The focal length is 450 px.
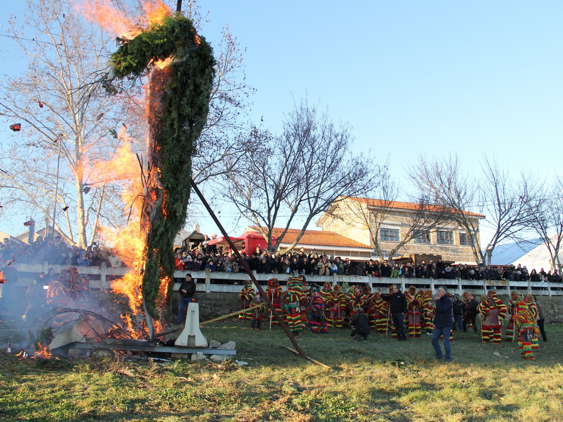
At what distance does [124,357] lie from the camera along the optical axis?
757 cm

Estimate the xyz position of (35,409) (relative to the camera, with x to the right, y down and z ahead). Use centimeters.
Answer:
(-272, 219, 506)

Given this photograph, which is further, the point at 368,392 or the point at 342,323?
the point at 342,323

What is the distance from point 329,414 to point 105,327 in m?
4.38

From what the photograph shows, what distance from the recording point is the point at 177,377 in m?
6.85

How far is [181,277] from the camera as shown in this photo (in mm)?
14580

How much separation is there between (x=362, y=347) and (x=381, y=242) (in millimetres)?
27344

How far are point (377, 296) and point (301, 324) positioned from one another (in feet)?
12.3

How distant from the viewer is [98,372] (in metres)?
6.66

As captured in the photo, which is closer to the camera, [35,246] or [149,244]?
[149,244]

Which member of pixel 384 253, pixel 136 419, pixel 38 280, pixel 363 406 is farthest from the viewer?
pixel 384 253

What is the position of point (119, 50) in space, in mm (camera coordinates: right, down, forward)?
(-2938, -2911, 8213)

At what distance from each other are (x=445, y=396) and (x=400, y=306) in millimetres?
6321

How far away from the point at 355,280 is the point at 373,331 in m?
3.38

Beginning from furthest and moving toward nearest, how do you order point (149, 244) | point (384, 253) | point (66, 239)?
point (384, 253) → point (66, 239) → point (149, 244)

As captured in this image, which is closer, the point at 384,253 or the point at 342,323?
the point at 342,323

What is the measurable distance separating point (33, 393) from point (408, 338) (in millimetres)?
11202

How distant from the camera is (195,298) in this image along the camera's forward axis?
14555 mm

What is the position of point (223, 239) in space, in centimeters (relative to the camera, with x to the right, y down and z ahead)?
(-312, 153, 2449)

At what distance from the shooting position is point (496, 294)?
1416 cm

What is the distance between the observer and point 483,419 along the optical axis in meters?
6.17

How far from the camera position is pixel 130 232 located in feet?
27.6

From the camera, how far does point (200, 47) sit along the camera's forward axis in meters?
8.67
